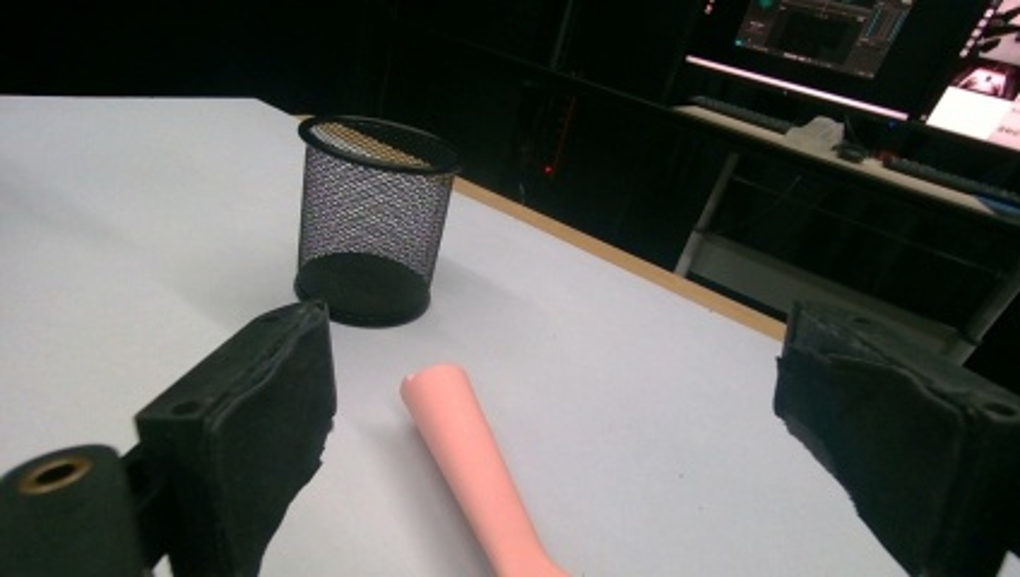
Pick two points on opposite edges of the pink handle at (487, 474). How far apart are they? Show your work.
Real span ≈ 2.0 cm
Opposite edges: (455, 491), (505, 466)
Apparent span = sqrt((505 - 455)^2 + (491 - 466)^2) = 56 px
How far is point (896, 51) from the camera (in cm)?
131.6
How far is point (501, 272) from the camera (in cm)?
40.9
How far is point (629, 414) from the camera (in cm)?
29.0
